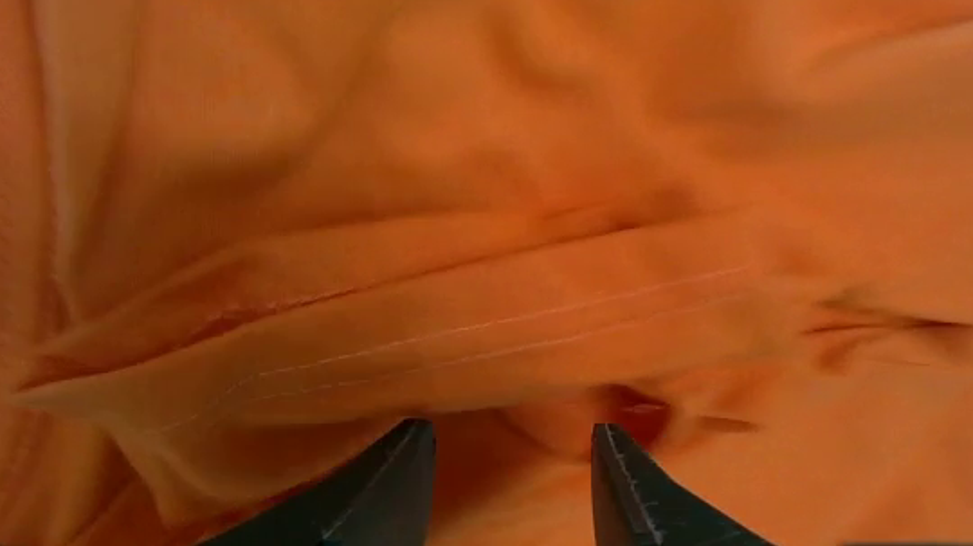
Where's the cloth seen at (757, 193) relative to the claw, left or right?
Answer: Right.
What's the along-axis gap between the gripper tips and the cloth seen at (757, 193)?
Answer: ~5.6 centimeters.
